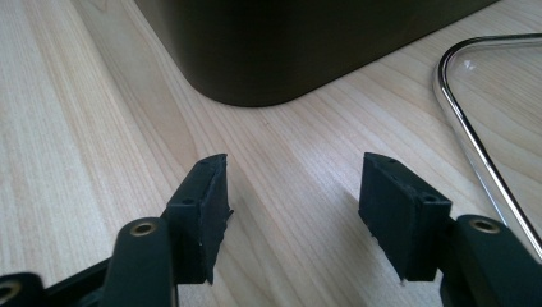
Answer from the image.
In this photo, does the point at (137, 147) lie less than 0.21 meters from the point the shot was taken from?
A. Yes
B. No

A. Yes

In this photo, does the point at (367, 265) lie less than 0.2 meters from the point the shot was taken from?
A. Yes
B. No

A. Yes

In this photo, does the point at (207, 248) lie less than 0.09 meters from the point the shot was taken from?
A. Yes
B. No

A. Yes

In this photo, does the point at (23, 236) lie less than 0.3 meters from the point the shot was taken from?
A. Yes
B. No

A. Yes

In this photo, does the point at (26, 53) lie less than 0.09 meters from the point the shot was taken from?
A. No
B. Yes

A. No

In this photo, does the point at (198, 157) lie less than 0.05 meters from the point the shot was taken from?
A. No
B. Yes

A. No

